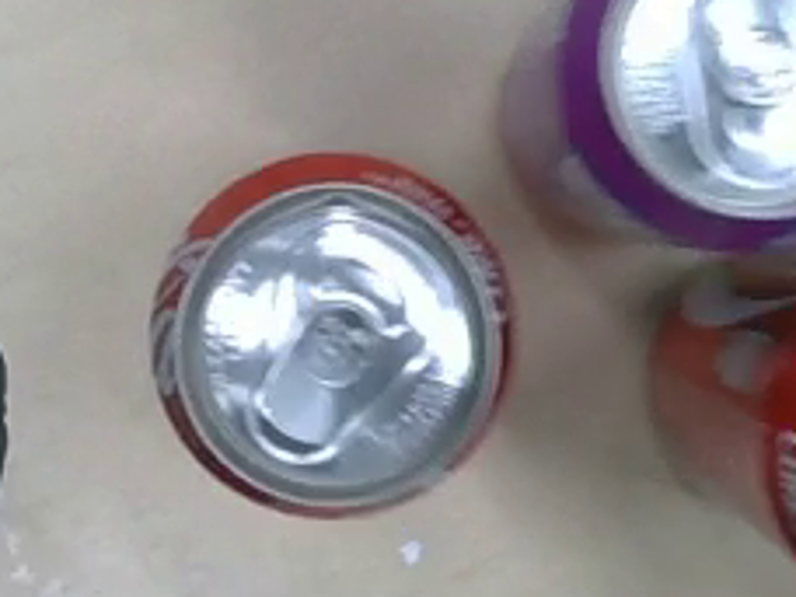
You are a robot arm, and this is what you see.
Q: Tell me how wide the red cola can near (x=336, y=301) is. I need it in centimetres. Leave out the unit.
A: 6.1
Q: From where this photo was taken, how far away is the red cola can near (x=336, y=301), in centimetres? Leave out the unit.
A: 23.0
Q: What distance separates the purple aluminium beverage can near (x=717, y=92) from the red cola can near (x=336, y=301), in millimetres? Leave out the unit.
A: 74
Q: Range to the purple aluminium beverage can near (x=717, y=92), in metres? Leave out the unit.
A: 0.236
